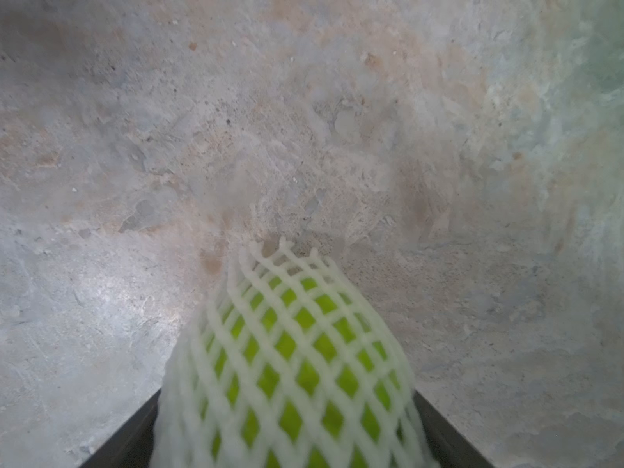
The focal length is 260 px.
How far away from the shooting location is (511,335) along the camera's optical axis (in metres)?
0.163

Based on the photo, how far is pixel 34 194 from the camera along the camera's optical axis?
109 mm

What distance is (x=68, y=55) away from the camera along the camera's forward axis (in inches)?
4.42

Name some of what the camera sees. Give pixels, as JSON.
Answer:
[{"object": "custard apple", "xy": [288, 348]}]

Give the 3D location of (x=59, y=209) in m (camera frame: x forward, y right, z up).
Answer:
(0.112, -0.119, 0.011)

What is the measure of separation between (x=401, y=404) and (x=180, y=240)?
0.112 meters

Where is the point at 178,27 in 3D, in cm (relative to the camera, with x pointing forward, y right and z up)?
(12.3, -6.3, 9.1)

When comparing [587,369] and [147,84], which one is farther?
[587,369]

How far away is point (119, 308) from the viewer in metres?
0.118

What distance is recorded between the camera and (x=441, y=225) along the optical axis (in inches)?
6.04

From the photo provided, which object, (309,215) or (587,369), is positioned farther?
(587,369)

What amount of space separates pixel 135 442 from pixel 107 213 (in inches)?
3.81

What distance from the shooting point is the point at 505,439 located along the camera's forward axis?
16.3 centimetres

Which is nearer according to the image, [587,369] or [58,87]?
[58,87]

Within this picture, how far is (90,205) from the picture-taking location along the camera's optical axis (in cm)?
11.5

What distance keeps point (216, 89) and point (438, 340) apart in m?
0.171

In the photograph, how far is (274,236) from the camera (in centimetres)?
13.4

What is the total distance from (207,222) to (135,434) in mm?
85
